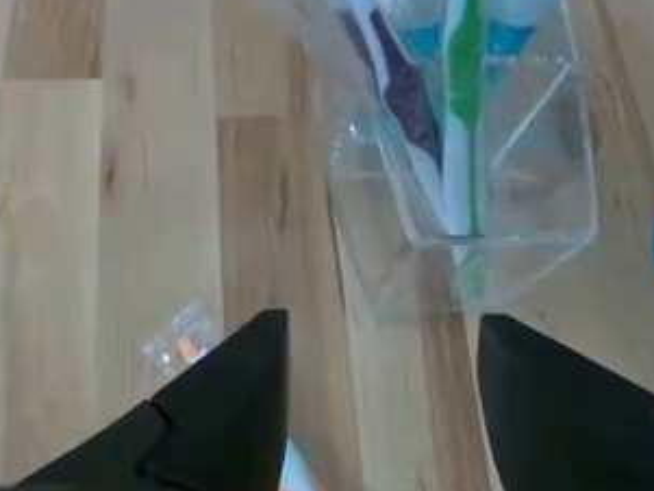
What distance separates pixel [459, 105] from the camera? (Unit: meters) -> approx. 0.196 m
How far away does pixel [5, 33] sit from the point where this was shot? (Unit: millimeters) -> approx. 284 mm
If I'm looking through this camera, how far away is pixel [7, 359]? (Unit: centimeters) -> approx. 24.1 cm
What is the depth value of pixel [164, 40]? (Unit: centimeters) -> approx. 29.2 cm
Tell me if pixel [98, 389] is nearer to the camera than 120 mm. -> no
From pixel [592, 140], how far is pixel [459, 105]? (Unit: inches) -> approx. 5.0 in
